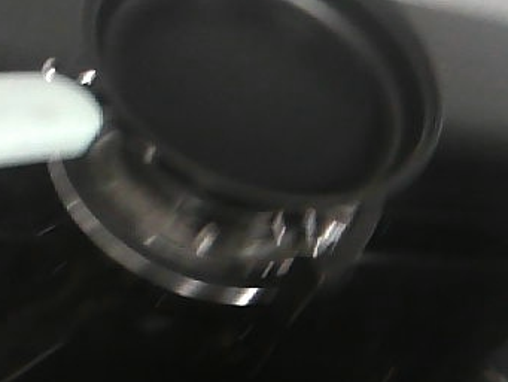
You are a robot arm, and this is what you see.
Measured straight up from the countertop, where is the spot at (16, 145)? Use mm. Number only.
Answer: 110
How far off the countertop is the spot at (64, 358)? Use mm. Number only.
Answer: 0
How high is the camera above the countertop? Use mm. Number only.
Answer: 307
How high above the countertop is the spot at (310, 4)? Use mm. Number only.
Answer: 77
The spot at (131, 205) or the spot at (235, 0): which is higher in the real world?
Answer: spot at (235, 0)
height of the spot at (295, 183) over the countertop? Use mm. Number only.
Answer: 71
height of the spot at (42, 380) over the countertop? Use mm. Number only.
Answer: 0
